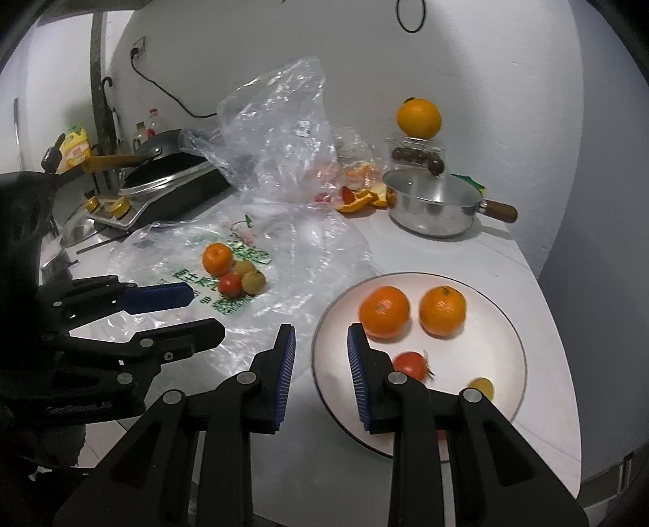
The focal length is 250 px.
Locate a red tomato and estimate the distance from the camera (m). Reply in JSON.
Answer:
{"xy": [411, 366], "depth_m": 0.156}

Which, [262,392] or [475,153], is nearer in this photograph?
[262,392]

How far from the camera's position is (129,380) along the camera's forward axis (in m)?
0.071

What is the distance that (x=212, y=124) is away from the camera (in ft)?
2.171

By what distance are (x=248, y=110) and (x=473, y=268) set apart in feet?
1.343

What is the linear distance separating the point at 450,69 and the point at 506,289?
52.3 cm

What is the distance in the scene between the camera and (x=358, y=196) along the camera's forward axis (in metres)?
0.418

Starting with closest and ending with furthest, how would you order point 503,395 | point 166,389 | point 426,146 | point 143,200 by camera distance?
point 503,395 < point 166,389 < point 143,200 < point 426,146

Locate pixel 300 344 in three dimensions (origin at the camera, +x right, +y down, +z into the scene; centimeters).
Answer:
(-1.7, 6.8, 20.7)

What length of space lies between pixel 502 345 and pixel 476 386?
0.189 ft

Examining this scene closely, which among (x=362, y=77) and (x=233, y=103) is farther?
(x=362, y=77)

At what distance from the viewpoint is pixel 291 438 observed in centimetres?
14.6

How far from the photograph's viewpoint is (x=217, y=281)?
288 millimetres

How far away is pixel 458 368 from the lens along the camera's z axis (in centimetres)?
17.3

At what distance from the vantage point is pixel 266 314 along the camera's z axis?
0.761ft

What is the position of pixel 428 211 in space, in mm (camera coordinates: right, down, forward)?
(149, -75, 316)

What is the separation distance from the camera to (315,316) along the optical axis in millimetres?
211

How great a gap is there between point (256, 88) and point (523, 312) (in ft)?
1.575

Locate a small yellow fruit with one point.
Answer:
(482, 388)
